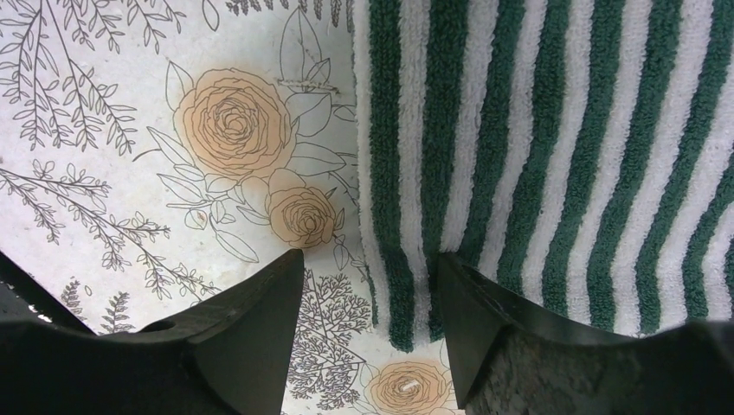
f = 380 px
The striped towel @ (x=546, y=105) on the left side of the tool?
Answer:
no
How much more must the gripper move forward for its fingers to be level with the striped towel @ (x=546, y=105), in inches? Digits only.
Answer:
0.6
